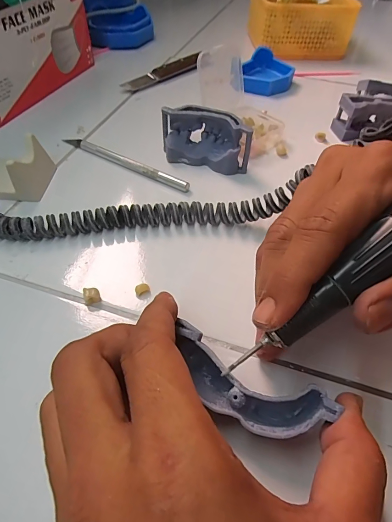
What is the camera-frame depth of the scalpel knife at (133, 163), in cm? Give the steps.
Edge pixels: (67, 139), (189, 190)
Physical size across the view ≈ 11.6 cm
Size in pixels = √((189 - 67)² + (190 - 139)²) = 132 px
Focal length ≈ 340 px
Depth = focal length · physical size / size in pixels = 340 · 11.6 / 132 = 29.9 cm
